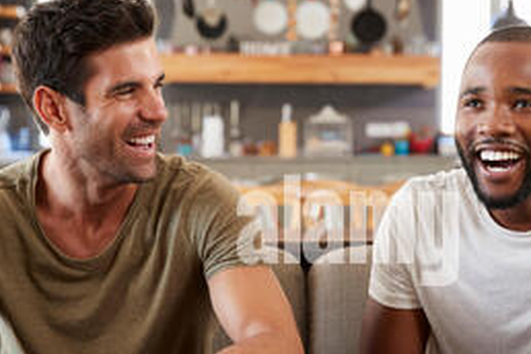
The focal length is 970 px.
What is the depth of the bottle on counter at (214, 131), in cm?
713.7
